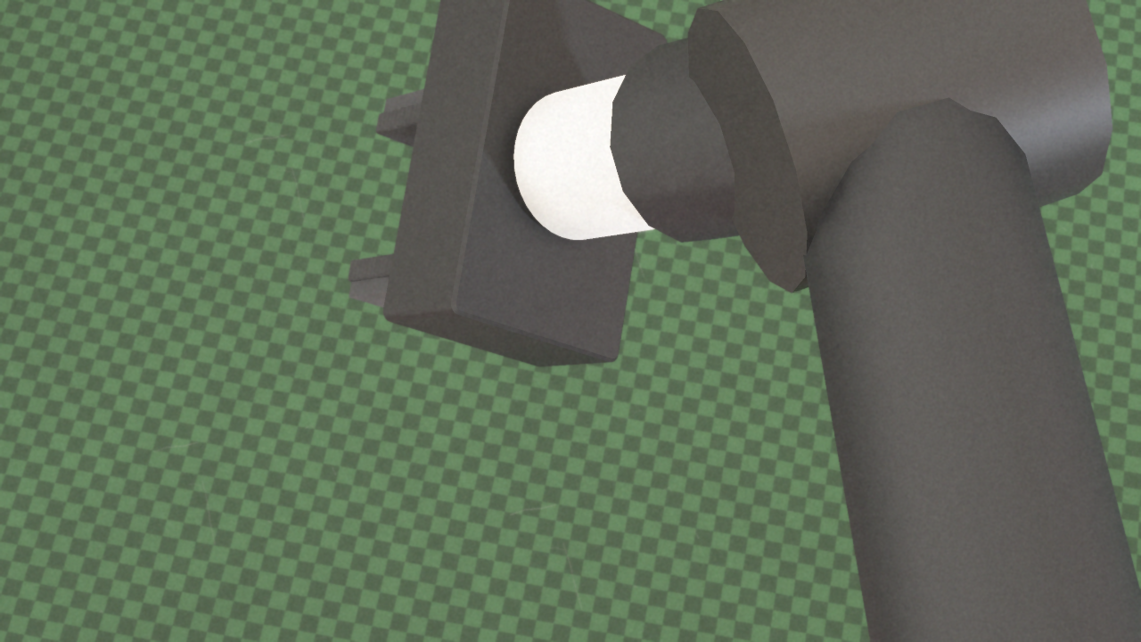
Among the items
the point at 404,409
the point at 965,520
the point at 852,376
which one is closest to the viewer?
the point at 965,520

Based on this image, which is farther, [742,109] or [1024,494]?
[742,109]

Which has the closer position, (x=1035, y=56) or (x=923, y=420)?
(x=923, y=420)

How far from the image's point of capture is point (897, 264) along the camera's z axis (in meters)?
0.377

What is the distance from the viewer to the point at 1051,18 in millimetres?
401

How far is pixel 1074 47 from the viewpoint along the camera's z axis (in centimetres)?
40.1

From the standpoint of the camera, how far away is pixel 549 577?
165.3cm

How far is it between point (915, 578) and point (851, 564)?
133.8 cm

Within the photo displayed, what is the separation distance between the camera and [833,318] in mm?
385

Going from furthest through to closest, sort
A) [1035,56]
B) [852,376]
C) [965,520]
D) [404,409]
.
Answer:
[404,409]
[1035,56]
[852,376]
[965,520]

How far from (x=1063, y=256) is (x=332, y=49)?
75.3cm

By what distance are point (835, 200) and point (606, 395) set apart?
1.338 m

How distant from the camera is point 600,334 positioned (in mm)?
527

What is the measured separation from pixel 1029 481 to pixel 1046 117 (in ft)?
0.313

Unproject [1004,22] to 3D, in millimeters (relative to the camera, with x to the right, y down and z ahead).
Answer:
(93, -64, 399)

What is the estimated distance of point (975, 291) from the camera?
1.212 feet

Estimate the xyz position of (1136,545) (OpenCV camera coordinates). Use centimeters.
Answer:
(50.5, 20.0, 166.8)

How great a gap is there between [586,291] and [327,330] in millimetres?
1255

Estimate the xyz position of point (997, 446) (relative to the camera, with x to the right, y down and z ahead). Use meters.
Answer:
(0.080, 0.023, 0.350)

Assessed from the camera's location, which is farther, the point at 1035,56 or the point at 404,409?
the point at 404,409

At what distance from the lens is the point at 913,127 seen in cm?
39.3

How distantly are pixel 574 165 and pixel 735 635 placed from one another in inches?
47.04

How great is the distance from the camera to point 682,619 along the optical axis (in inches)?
64.46
